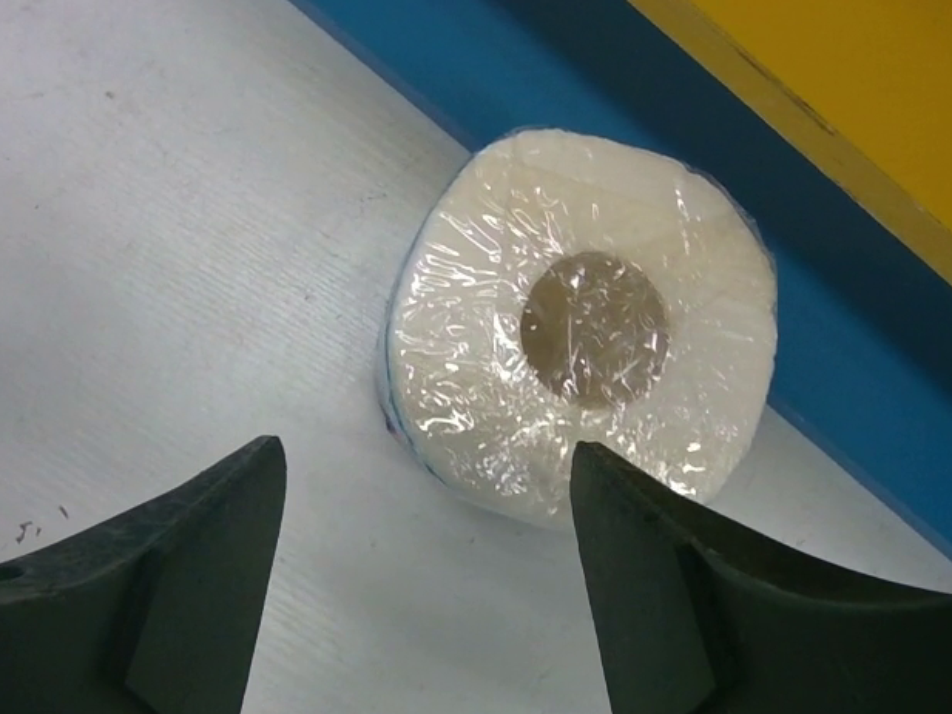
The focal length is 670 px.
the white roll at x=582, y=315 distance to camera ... 7 in
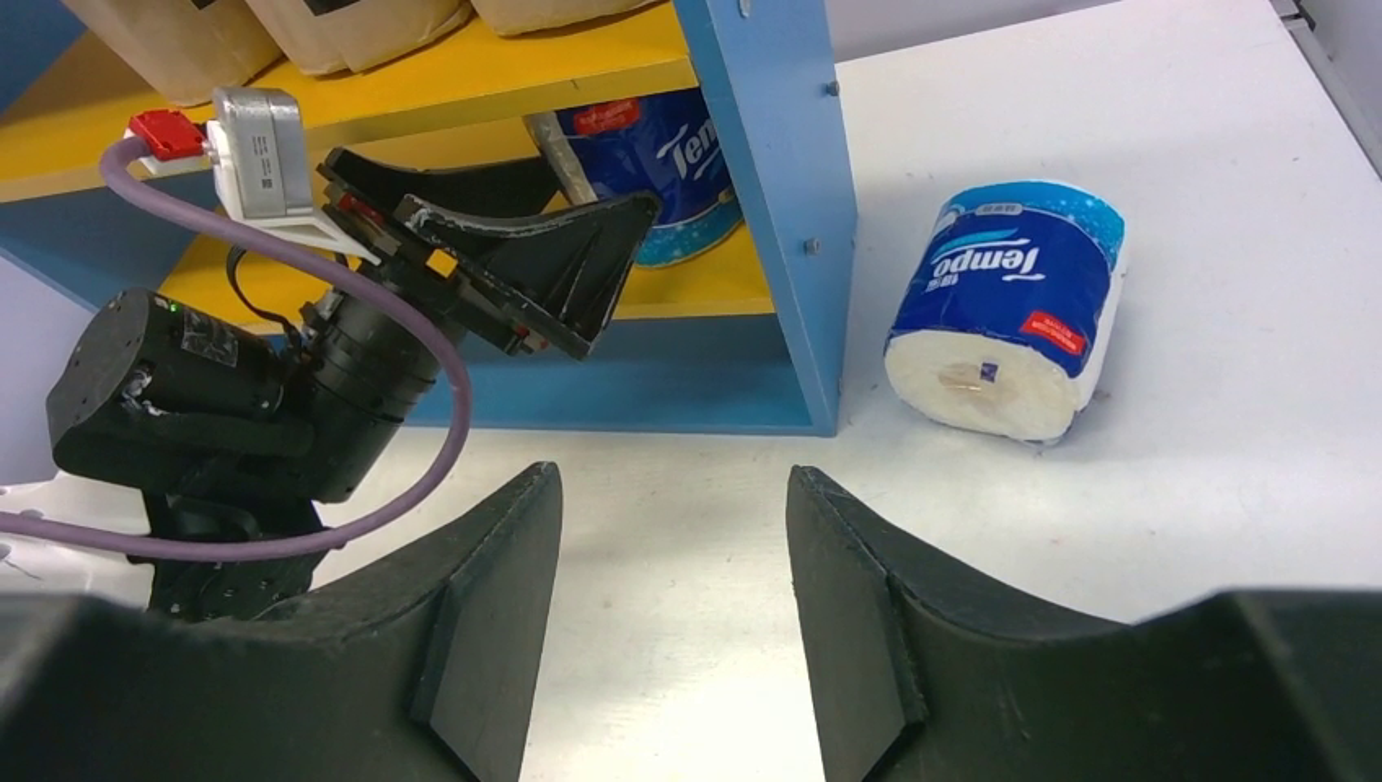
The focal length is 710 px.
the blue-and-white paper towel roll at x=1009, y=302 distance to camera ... 14 in
